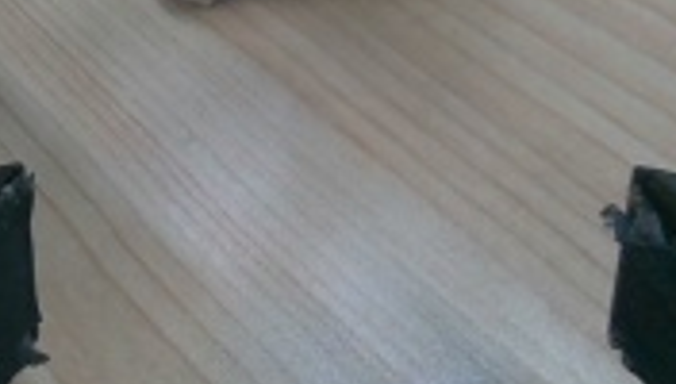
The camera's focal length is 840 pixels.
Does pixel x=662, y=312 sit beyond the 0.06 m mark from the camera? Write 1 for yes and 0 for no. 1
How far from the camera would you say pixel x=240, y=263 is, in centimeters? 14.2 cm
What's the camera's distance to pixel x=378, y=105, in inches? 6.3 in
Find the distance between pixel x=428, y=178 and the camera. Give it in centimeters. 15.0 cm
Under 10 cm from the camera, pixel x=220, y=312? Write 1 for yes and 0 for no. 0
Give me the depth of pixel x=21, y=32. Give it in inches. 6.7 in
